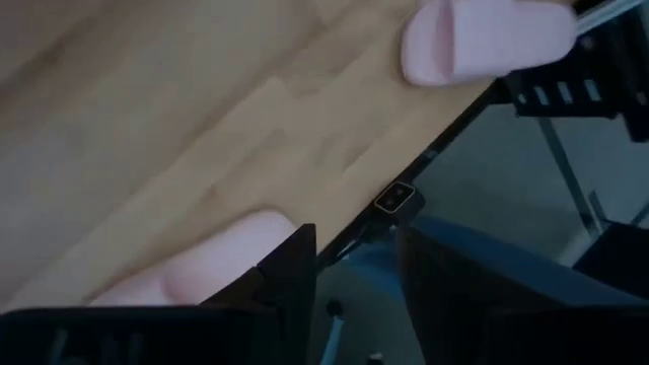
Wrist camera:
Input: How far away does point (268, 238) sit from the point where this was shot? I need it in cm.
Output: 35.9
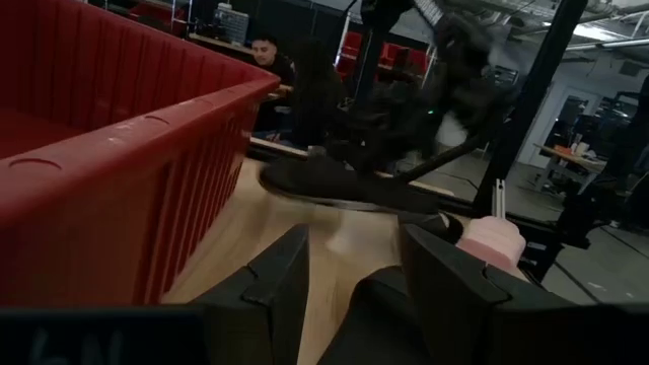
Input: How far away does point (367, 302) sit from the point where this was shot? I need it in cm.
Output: 32.8
